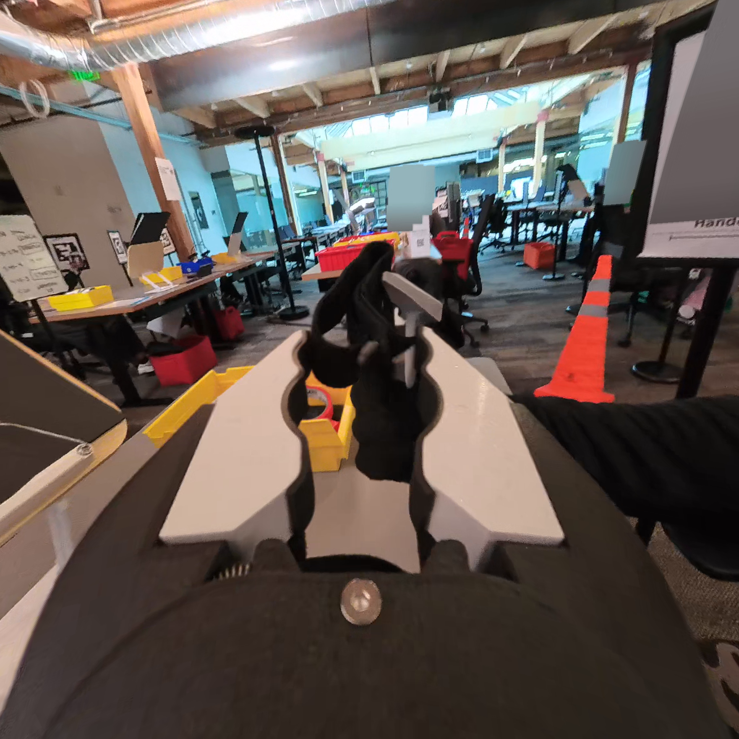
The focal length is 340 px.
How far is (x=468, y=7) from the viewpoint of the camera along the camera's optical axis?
3.22 m

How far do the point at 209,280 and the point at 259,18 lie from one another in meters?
2.36

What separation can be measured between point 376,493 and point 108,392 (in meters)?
3.06

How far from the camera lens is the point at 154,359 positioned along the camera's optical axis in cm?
253.8

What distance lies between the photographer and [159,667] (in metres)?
0.04

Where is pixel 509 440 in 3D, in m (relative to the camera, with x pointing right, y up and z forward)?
(0.033, -0.017, 0.082)

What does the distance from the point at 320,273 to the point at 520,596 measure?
187.0 cm

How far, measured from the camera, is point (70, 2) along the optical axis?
2.93 meters

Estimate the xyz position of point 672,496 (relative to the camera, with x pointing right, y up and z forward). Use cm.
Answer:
(24.7, -10.4, 28.1)

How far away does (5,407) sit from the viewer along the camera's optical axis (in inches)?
12.64

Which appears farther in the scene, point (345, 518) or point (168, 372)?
point (168, 372)

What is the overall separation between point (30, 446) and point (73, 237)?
12.108 feet

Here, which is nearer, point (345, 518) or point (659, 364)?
point (345, 518)

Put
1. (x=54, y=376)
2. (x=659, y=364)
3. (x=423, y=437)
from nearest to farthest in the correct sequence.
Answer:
1. (x=423, y=437)
2. (x=54, y=376)
3. (x=659, y=364)

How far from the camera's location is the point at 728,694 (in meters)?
0.28

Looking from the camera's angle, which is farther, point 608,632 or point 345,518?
point 345,518

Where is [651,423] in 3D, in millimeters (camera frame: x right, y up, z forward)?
(244, -47, 298)

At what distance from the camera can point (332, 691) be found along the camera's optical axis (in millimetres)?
41

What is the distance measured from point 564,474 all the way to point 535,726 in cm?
4.5

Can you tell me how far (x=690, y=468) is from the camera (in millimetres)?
278

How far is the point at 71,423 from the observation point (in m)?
0.35

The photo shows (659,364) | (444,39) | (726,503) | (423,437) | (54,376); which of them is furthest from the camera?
(444,39)

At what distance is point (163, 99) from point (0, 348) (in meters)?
4.99
